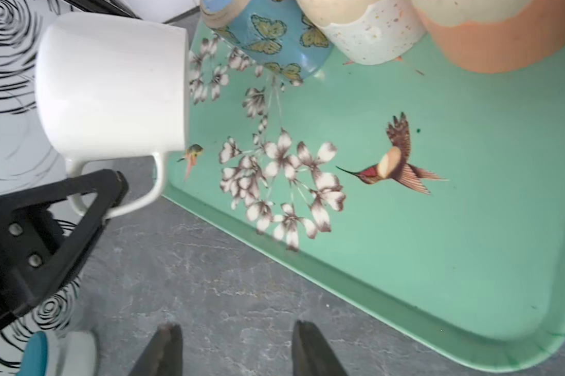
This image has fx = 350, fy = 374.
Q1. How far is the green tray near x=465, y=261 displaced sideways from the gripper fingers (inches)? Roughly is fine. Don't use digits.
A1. right by six inches

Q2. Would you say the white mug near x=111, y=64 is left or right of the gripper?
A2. left

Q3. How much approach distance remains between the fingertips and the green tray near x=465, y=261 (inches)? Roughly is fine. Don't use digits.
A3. four inches

